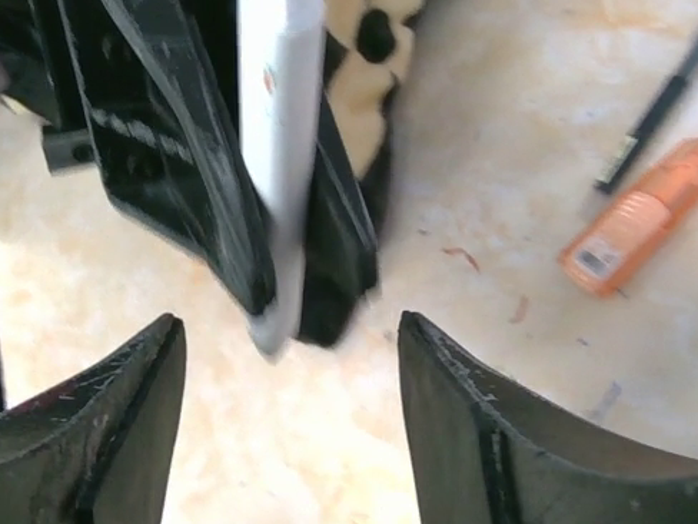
Give me the range from the camera to the surface at (289, 185). I need it in centimetres. Roughly is fine. Answer in a sentence.
It's 11 centimetres away.
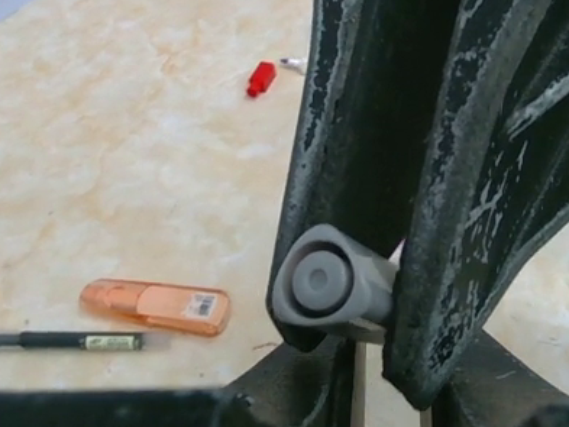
Give me the range from the camera to the surface at (291, 200). I need it in centimetres. Roughly is fine. Answer in a sentence.
It's 8 centimetres away.
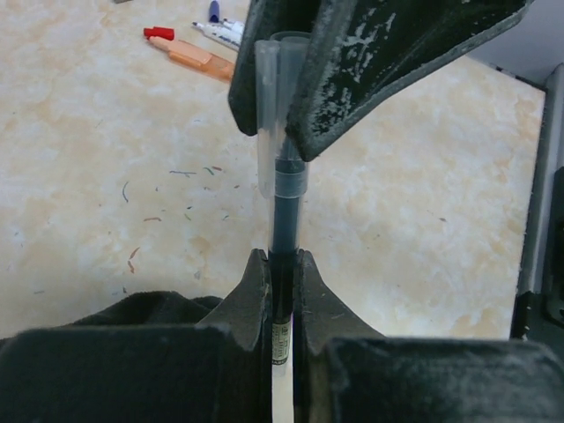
Give me the range from the camera to the surface at (394, 290). I need it in centimetres. Roughly is fine. Answer in a sentence.
It's 34 centimetres away.
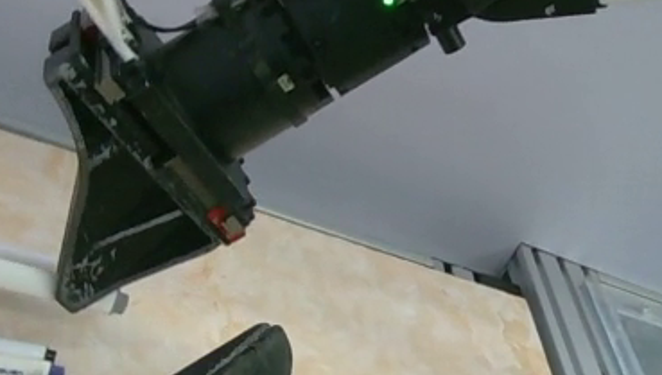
Give me the range from the camera to the surface at (619, 219). I need it in centimetres. Roughly is fine. Answer in a sentence.
It's 70 centimetres away.
